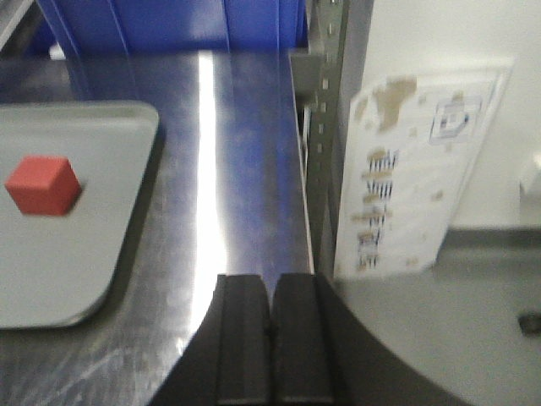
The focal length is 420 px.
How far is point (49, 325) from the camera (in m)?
0.254
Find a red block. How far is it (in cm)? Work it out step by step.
Pixel: (44, 186)
Opposite edges: (42, 156), (42, 214)
Size in pixels = 214 - 156 = 58 px
Actual size ~ 4.6 cm
Depth = focal length * actual size / size in pixels = 420 * 4.6 / 58 = 33.3 cm
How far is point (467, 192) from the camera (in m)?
1.067
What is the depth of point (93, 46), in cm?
54.9
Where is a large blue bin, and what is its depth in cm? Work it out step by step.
Pixel: (89, 27)
Opposite edges: (51, 28), (304, 28)
Size in pixels = 304 - 51 = 253 px
Actual size ~ 31.9 cm
Depth = focal length * actual size / size in pixels = 420 * 31.9 / 253 = 53.0 cm
